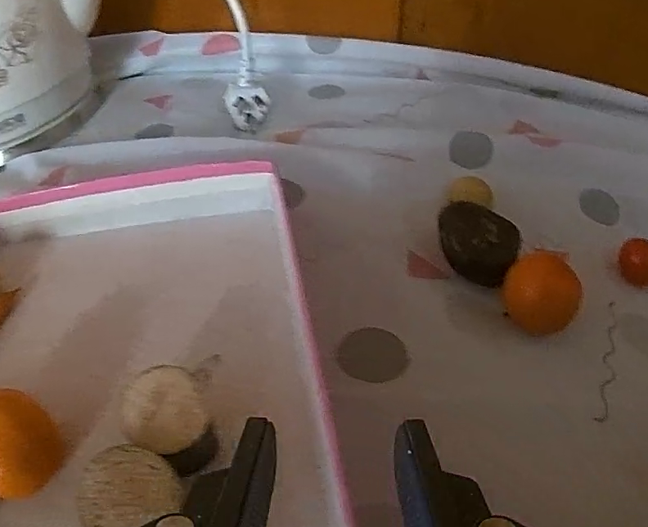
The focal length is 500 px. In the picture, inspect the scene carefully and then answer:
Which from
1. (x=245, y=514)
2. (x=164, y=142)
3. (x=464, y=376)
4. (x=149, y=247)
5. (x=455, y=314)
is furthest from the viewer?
(x=164, y=142)

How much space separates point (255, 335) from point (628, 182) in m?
0.30

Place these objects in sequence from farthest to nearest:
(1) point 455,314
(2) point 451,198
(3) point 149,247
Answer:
(2) point 451,198 > (3) point 149,247 > (1) point 455,314

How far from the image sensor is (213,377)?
7.78 inches

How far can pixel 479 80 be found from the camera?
0.43 metres

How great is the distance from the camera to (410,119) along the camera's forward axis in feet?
1.22

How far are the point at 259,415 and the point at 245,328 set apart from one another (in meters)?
0.04

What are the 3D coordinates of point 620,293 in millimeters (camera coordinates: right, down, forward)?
(173, 15, 257)

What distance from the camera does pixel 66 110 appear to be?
35.3cm

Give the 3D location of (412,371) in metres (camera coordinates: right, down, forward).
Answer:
(0.037, 0.045, 0.206)

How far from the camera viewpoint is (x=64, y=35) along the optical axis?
31.9 cm

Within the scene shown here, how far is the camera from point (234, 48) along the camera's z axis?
411 millimetres

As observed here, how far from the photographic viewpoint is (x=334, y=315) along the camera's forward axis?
0.746 feet

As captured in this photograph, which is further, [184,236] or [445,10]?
[445,10]

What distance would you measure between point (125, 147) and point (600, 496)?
1.088 feet

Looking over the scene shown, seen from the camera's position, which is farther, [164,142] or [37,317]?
[164,142]

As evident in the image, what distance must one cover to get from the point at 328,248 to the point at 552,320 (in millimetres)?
117

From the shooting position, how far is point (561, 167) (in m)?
0.33

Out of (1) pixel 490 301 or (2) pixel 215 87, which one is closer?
(1) pixel 490 301

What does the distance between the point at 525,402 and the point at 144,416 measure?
6.03 inches

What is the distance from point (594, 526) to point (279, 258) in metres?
0.19

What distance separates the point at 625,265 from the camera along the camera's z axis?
0.26 m

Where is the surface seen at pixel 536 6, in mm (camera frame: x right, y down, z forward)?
(199, -248, 403)
